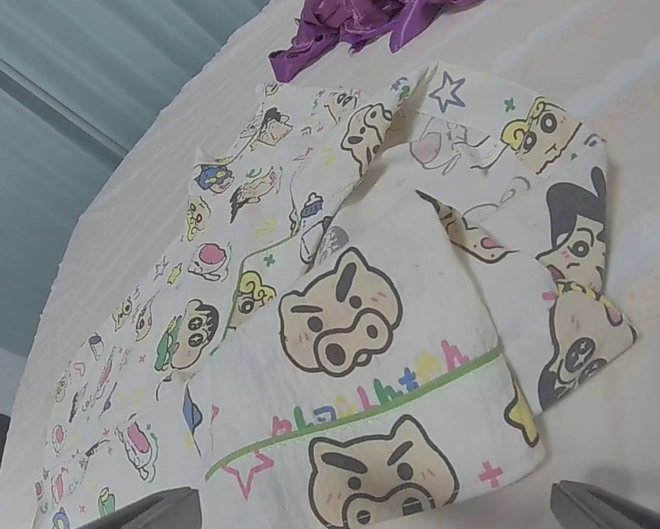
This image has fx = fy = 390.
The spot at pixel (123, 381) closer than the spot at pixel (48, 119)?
Yep
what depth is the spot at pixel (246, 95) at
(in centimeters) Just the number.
58
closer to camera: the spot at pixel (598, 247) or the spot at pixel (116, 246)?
spot at pixel (598, 247)
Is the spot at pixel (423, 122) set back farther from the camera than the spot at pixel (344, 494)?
Yep
